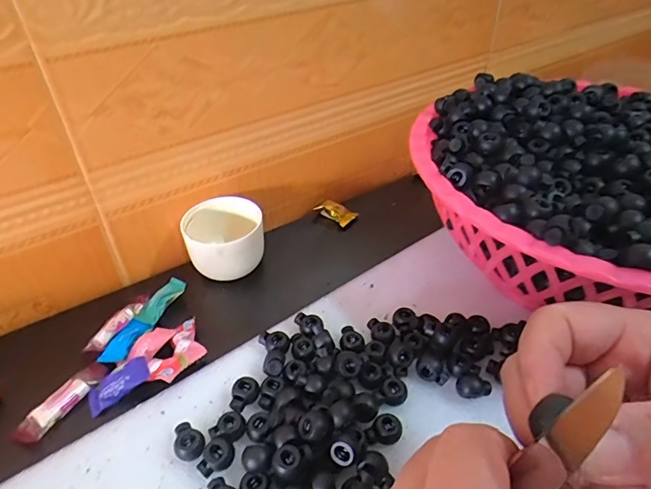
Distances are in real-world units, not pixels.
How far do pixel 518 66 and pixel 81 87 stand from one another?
0.531 m

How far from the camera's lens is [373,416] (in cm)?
29.6

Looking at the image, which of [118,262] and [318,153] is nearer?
[118,262]

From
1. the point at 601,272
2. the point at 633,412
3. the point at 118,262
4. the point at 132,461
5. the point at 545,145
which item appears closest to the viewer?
the point at 633,412

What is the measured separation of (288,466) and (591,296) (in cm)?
20.2

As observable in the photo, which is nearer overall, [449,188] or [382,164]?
[449,188]

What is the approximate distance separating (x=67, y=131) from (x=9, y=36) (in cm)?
6.6

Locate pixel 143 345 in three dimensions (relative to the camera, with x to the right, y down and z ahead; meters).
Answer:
(-0.134, 0.074, 0.348)

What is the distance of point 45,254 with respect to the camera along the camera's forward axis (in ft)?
1.206

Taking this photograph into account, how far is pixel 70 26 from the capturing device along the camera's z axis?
30.2 centimetres

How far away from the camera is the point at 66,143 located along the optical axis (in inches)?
13.25

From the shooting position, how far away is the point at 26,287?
0.373 metres

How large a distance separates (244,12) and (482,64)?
330 millimetres

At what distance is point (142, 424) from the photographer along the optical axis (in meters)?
0.302

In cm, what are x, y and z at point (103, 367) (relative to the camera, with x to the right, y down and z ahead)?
(-16.0, 8.9, 34.0)

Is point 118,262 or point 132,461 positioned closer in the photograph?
point 132,461

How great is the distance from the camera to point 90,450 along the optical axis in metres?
0.289

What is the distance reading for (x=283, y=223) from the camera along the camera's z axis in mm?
487

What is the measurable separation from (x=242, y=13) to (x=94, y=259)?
0.232 metres

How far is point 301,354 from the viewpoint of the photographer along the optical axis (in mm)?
330

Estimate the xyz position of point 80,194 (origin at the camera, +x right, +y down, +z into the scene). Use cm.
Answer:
(-18.7, -3.8, 36.2)

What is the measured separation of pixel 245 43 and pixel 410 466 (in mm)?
334

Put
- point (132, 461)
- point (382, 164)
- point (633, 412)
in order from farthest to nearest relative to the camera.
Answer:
point (382, 164) > point (132, 461) > point (633, 412)
